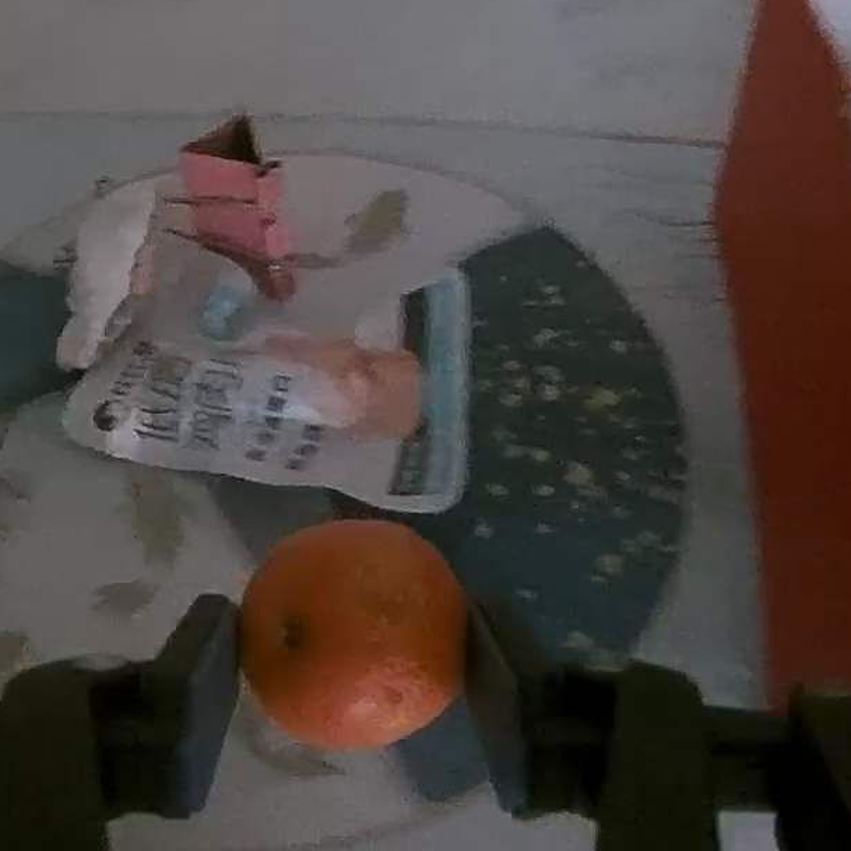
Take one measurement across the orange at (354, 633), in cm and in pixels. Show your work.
Physical size: about 3.4 cm
Edges: (354, 519), (354, 753)
Size in pixels = 753 - 519 = 234 px
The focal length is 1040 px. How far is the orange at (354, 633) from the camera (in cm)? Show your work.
Distance from the camera = focal length * physical size / size in pixels = 1040 * 3.4 / 234 = 15.1 cm
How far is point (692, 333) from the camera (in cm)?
31.0
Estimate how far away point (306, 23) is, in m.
0.44
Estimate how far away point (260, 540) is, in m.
0.27
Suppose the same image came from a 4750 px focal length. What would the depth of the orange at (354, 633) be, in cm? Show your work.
Distance from the camera = focal length * physical size / size in pixels = 4750 * 3.4 / 234 = 69.0 cm
